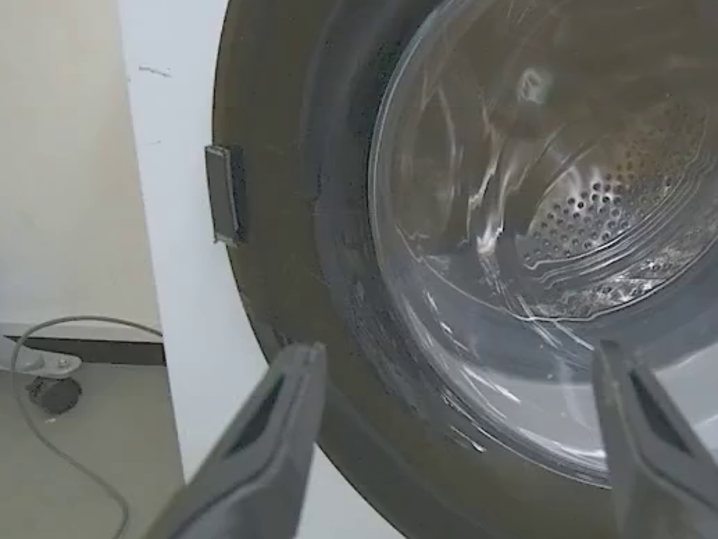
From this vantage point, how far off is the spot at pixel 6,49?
~98.4 centimeters.
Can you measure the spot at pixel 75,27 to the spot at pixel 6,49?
~10.2 centimeters.
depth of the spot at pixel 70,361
~109.9 centimeters.
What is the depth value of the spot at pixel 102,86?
~98.7 centimeters.
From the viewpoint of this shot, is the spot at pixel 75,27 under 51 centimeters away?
No.
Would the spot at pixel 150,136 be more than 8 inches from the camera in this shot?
Yes.
